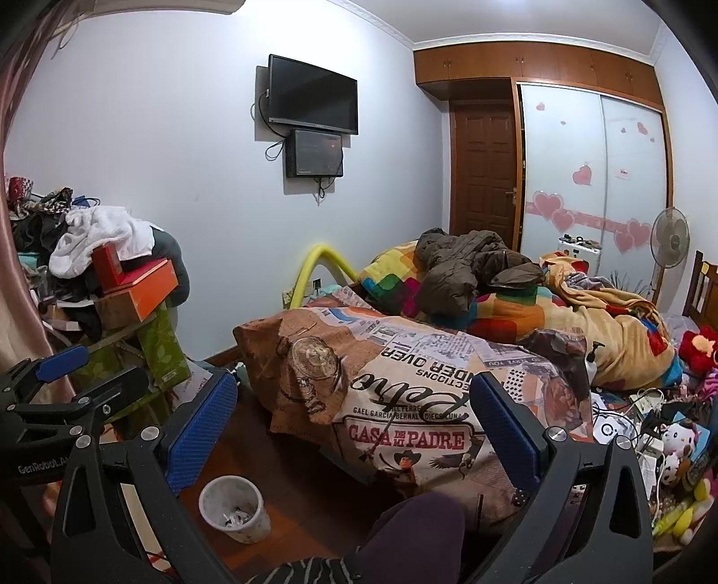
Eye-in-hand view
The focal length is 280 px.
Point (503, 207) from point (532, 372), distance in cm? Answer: 265.7
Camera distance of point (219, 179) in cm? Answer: 116.9
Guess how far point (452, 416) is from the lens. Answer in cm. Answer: 49.6
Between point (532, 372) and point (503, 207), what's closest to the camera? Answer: point (532, 372)
